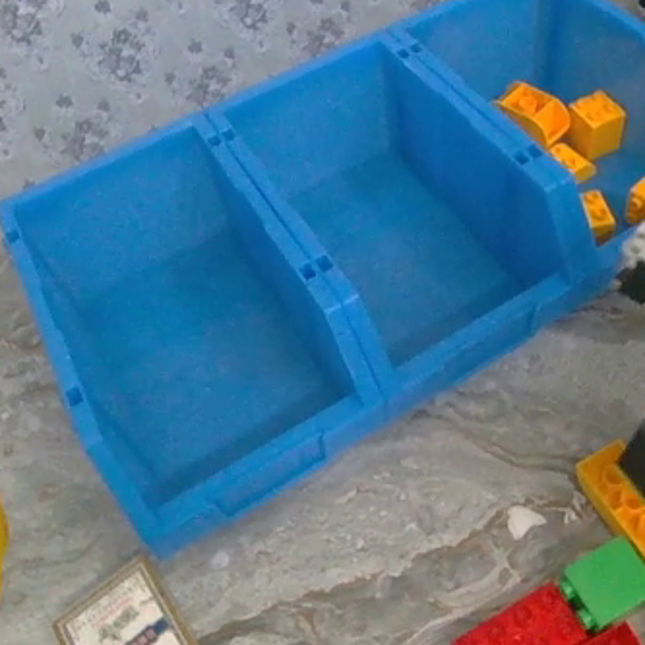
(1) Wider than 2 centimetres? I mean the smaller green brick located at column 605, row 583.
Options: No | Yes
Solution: Yes
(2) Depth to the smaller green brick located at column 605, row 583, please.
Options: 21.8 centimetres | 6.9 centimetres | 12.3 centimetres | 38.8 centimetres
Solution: 38.8 centimetres
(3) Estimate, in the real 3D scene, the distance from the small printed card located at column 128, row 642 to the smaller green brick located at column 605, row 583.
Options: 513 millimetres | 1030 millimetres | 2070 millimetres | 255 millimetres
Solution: 255 millimetres
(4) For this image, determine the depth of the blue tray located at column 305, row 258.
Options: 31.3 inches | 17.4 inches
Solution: 17.4 inches
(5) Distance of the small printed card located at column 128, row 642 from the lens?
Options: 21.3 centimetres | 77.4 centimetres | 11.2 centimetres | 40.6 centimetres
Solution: 40.6 centimetres
